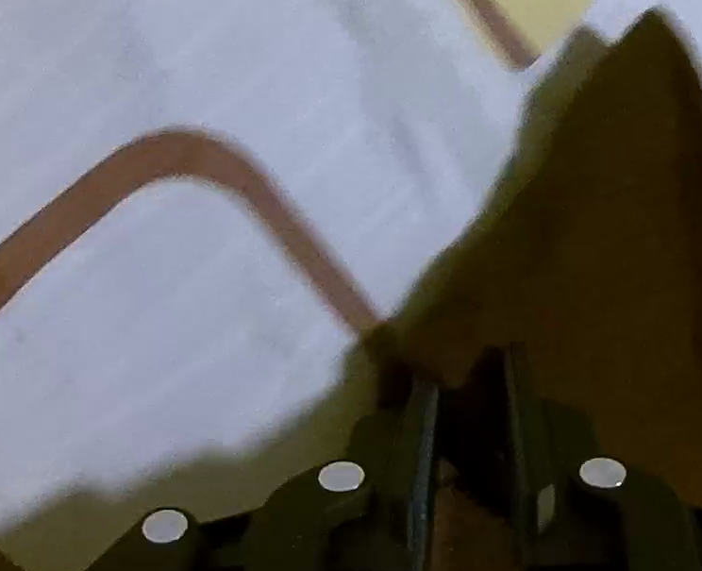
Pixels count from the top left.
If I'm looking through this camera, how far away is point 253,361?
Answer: Around 11.0 centimetres.
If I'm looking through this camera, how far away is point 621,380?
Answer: Around 14.0 centimetres.
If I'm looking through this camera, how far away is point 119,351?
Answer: Around 9.8 centimetres.
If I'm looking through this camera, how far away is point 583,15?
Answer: Around 17.1 centimetres.
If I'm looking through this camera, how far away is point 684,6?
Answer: Around 20.7 centimetres.
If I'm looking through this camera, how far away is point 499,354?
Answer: Around 12.2 centimetres.
